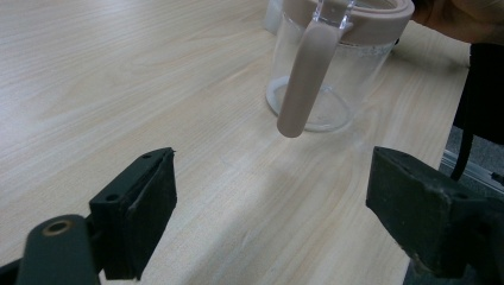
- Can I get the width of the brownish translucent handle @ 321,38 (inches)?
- 0.7 in
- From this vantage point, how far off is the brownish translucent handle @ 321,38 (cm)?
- 12.7 cm
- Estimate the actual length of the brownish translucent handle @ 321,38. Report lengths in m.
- 0.067 m
